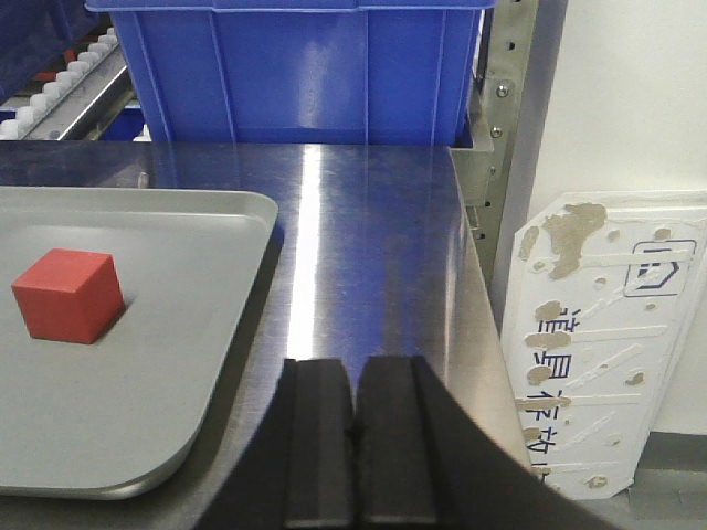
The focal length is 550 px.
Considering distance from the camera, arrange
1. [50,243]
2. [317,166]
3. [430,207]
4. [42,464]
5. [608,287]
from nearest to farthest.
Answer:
[42,464] < [50,243] < [430,207] < [317,166] < [608,287]

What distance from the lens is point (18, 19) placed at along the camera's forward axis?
691 millimetres

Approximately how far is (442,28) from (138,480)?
1.343ft

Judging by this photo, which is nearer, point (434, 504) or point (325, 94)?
point (434, 504)

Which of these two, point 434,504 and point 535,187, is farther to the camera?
point 535,187

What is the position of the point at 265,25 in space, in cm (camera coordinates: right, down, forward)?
(-7.3, -19.1, 47.5)

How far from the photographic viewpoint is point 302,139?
0.548 metres

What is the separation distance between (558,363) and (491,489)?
0.889 meters

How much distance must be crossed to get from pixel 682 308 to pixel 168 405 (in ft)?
2.752

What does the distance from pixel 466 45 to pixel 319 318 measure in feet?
0.989

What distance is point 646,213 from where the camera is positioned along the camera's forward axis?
0.775 meters

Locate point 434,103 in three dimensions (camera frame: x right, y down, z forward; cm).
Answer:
(7.8, -13.5, 51.6)

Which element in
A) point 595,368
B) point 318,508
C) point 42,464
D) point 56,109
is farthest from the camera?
point 595,368

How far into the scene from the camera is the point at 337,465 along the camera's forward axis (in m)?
0.081

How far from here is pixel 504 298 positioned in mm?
839

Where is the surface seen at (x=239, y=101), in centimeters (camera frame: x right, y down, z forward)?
(-10.6, -14.0, 52.4)

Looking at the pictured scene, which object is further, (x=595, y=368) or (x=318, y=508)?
(x=595, y=368)

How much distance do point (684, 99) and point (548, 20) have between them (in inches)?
8.06

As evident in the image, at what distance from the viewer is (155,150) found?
1.691ft

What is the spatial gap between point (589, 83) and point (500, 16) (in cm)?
17.8

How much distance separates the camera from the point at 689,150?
0.739 meters

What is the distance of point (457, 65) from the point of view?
494 millimetres

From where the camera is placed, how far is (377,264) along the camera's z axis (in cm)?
35.5
